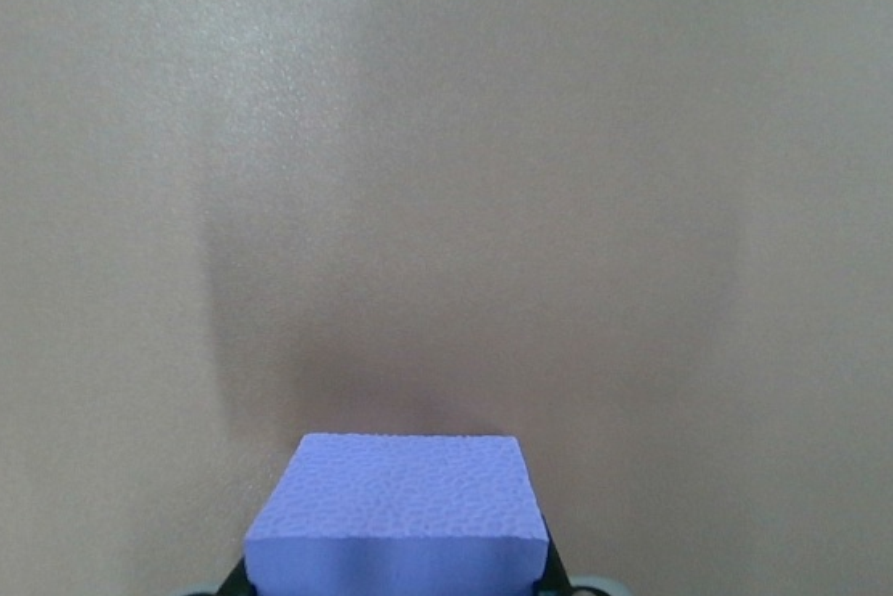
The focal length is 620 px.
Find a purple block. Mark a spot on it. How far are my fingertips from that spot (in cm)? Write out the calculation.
Where the fingertips would meet: pixel (406, 542), depth ~ 16.4 cm
Purple block: pixel (395, 550), depth ~ 12.0 cm
Forward = object depth - fingertip depth = 12.0 - 16.4 = -4.4 cm
Right of the fingertips ~ 0.1 cm
Down from the fingertips ~ -1.4 cm
Straight-line distance = sqrt(forward**2 + right**2 + down**2) = sqrt((-4.4)**2 + 0.1**2 + (-1.4)**2) = 4.6 cm
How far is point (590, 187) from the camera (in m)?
0.17
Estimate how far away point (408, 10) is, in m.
0.16
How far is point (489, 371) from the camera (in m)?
0.17
